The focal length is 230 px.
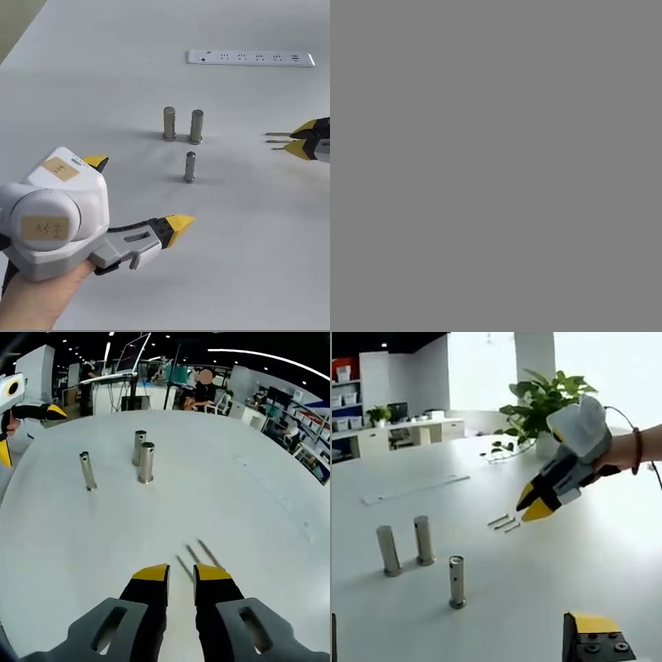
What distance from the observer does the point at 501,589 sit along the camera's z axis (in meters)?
0.254

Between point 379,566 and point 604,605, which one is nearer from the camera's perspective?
point 604,605

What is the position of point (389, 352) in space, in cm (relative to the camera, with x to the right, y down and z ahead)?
(-234.1, -360.9, 433.1)

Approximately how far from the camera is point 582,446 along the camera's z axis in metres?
0.275

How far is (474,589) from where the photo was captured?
0.251 m

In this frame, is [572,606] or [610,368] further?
[610,368]

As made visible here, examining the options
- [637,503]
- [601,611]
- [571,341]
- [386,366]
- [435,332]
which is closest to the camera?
[601,611]

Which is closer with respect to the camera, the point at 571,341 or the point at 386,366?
the point at 571,341

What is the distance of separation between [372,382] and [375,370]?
1.086ft

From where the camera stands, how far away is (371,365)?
407.3 cm

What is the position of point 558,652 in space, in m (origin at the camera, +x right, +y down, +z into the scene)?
(0.068, 0.142, 0.176)

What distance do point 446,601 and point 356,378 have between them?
5502 mm

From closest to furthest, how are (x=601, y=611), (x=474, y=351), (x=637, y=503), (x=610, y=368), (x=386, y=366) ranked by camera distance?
(x=601, y=611)
(x=637, y=503)
(x=610, y=368)
(x=474, y=351)
(x=386, y=366)

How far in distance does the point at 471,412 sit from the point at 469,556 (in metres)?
3.949

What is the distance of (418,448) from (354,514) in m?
0.737

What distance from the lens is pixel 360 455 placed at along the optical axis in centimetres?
241.4

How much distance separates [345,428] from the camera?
12.885ft

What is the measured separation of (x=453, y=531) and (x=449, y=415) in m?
4.423

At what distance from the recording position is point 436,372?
430.6cm

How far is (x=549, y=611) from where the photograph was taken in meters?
0.225

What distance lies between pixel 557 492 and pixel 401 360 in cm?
589.4

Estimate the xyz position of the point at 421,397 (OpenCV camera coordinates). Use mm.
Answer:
(-1698, -2439, 4920)

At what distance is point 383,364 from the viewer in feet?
13.959
